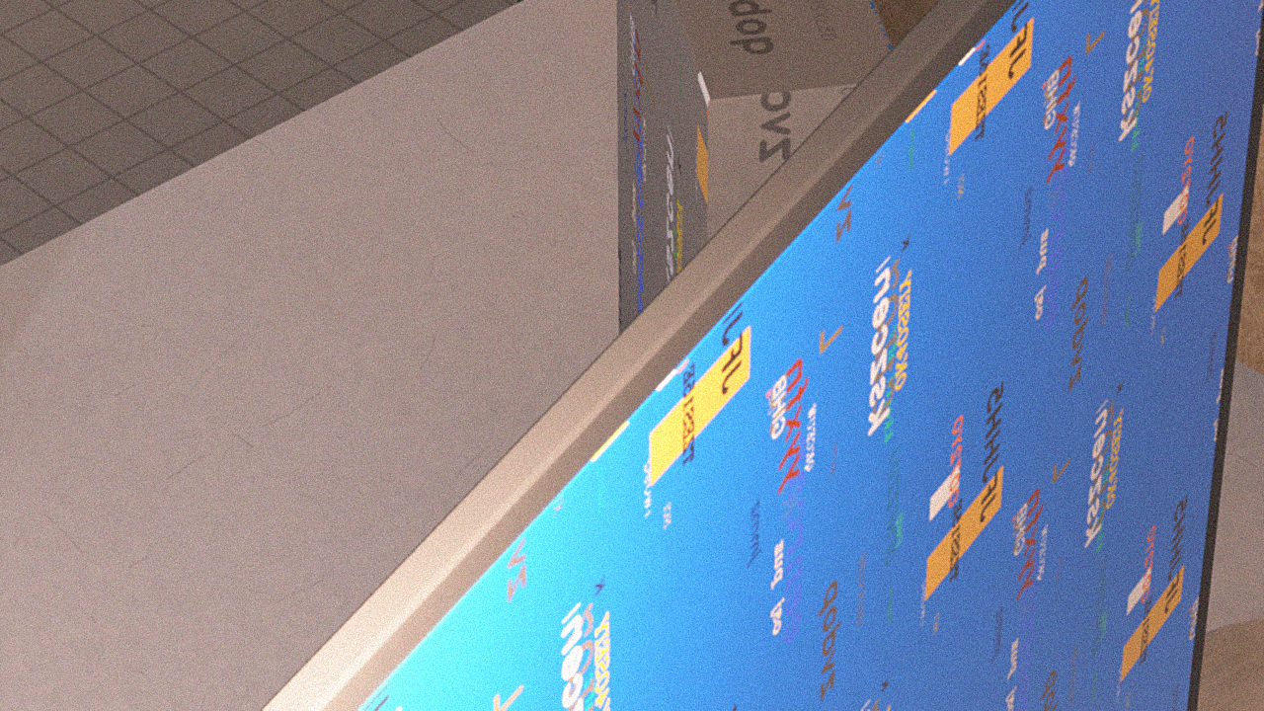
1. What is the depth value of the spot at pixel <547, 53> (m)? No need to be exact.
1.6
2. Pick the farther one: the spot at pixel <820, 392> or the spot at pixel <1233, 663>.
spot at pixel <1233, 663>
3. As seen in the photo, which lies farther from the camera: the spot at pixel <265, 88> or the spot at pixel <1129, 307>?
spot at pixel <265, 88>
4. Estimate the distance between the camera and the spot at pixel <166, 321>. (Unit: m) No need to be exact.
1.5
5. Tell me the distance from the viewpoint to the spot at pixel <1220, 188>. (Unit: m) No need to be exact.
1.0
